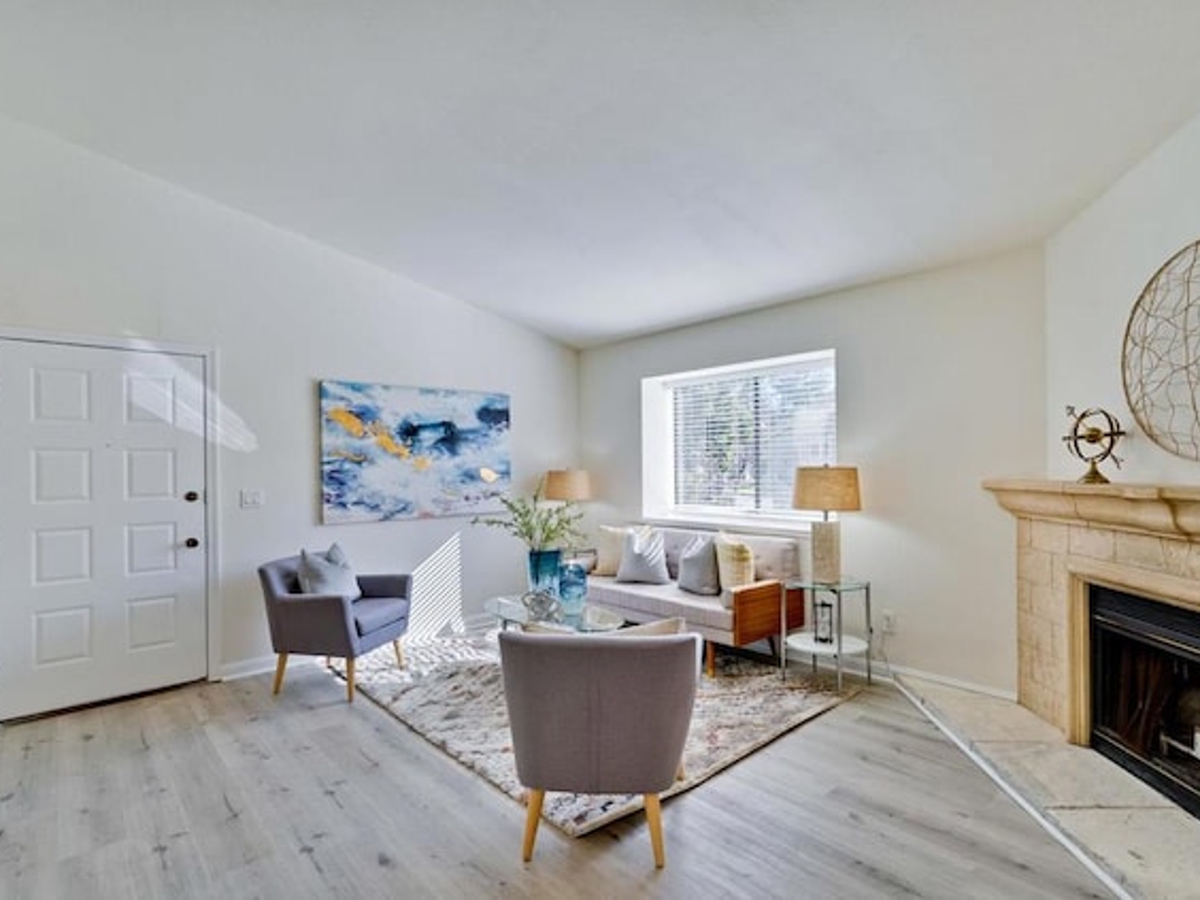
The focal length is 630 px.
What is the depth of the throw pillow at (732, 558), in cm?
406.2
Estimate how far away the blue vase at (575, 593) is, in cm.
357.6
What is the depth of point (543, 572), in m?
3.781
